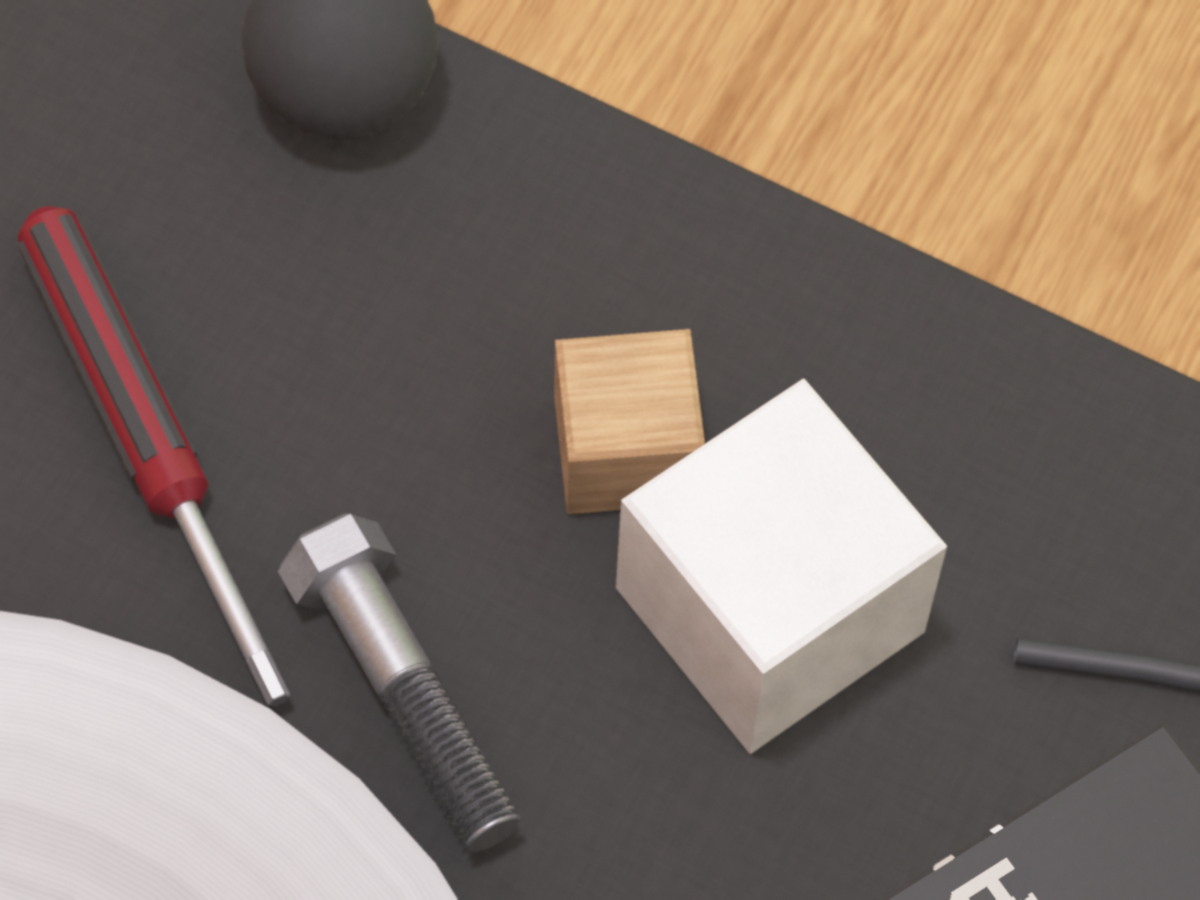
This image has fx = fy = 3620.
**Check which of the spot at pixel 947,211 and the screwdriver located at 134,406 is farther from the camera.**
spot at pixel 947,211

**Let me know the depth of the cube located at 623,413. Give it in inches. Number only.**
27.3

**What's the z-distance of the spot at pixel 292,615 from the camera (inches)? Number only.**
27.7

